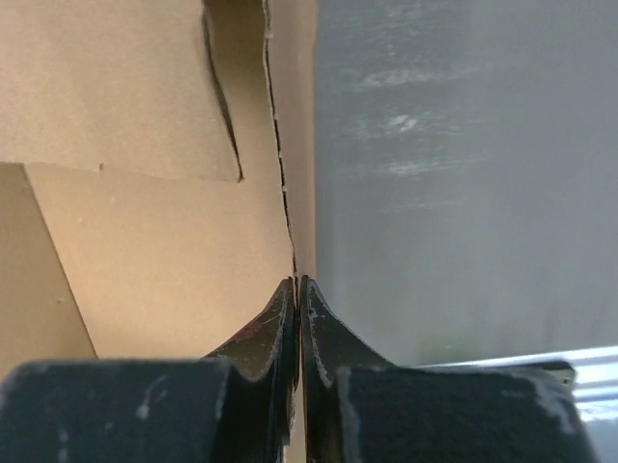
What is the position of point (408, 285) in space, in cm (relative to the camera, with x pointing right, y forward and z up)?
(7.6, 28.7, -3.9)

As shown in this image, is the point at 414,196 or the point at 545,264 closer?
the point at 414,196

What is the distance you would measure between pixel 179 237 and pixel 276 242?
0.210ft

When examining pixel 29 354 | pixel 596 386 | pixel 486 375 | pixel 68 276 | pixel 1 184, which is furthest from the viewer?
pixel 596 386

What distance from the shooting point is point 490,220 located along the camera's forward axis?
0.261m

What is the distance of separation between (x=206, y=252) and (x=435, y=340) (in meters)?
0.199

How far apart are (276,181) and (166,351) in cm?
16.3

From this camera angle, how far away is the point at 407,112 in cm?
22.7

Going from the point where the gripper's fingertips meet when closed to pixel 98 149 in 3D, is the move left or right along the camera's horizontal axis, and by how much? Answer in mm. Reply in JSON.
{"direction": "left", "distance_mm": 73}

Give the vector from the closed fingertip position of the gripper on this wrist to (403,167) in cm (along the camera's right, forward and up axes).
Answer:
(6.4, 9.5, 6.4)

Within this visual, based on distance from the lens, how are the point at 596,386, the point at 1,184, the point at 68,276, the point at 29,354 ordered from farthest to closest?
the point at 596,386
the point at 68,276
the point at 29,354
the point at 1,184

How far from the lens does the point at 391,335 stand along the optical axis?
30.9 cm

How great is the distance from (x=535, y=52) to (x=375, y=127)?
9.8cm

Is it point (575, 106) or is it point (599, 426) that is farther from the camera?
point (599, 426)

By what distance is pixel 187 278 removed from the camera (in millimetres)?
260

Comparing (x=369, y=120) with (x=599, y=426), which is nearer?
(x=369, y=120)

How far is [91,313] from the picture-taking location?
0.277 metres

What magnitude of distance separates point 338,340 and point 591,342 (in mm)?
329

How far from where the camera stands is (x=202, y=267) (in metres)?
0.255

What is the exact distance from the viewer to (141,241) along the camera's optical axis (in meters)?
0.249

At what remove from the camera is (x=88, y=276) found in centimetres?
26.3

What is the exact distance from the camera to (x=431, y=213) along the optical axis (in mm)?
259

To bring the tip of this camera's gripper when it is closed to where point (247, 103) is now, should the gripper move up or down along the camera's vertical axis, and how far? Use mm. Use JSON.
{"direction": "up", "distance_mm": 93}

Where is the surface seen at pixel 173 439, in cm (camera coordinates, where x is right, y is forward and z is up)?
(-1.1, 2.9, -1.6)

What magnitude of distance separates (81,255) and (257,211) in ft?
0.418

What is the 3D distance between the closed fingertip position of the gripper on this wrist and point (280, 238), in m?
0.097

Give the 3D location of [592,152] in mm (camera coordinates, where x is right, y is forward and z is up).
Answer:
(181, 239, 52)
